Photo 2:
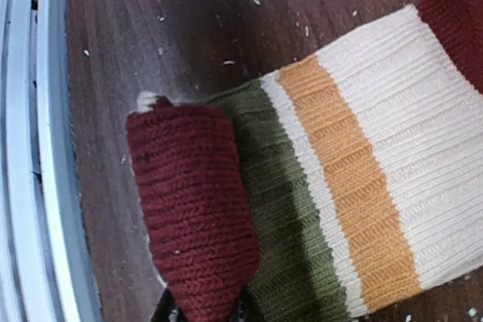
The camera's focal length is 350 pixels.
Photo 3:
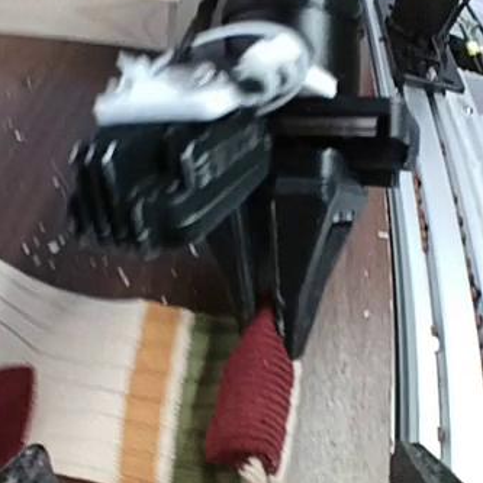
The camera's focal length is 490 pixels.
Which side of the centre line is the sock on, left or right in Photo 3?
left
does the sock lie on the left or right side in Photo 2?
right
